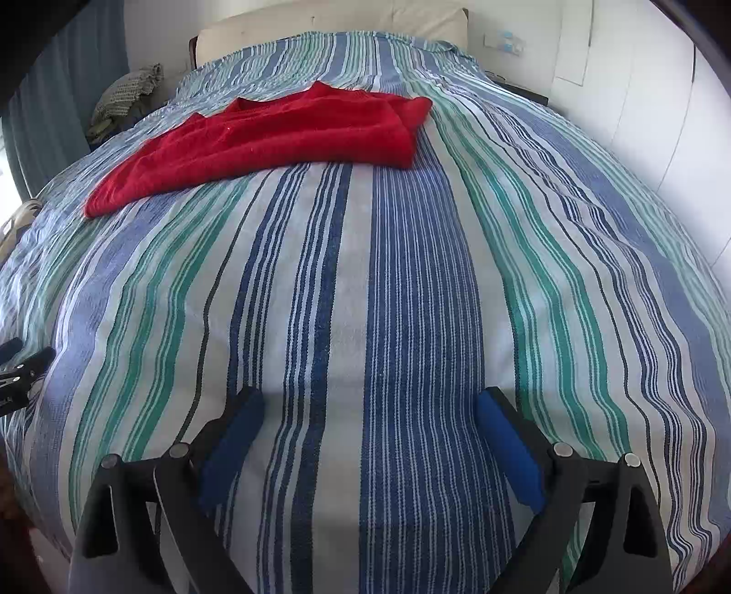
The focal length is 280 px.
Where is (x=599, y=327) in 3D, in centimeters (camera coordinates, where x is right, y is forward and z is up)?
(11.1, 10.3, -0.6)

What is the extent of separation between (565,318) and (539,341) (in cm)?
1.9

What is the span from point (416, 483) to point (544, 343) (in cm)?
7.8

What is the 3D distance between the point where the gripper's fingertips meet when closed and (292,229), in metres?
0.089

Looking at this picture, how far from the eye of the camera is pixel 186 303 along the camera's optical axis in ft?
0.350

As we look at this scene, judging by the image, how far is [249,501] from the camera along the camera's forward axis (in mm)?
71

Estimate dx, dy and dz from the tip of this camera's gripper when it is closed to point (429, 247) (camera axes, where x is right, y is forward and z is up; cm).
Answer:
(2.8, 0.0, 6.8)

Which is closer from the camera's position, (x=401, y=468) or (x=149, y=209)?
(x=401, y=468)

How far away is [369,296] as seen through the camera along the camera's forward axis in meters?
0.112

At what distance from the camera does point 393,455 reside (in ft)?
0.277

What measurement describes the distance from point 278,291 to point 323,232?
40 millimetres

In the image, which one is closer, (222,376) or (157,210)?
(222,376)

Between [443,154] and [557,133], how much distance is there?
0.775 ft

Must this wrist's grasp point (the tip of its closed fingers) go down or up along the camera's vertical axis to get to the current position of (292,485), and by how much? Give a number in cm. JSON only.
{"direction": "down", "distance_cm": 1.8}

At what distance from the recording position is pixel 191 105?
603 mm

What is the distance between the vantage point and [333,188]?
0.510ft

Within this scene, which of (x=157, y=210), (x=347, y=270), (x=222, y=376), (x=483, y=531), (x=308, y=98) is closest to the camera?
(x=483, y=531)

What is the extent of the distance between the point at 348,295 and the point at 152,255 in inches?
4.78

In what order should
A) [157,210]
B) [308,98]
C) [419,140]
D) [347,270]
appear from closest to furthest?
[347,270] < [157,210] < [419,140] < [308,98]

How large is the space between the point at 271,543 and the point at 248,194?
0.592 feet

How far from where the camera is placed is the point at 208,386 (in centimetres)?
8.9

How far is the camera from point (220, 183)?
0.169m

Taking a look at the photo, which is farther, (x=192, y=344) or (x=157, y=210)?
(x=157, y=210)

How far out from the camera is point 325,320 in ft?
0.347

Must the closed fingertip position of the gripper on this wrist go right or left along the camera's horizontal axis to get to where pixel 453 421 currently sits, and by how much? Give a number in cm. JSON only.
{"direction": "right", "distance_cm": 2.9}

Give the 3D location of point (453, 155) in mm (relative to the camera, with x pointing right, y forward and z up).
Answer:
(71, 203, 134)

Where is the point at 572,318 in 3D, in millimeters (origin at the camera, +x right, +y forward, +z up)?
(95, 107, -2)
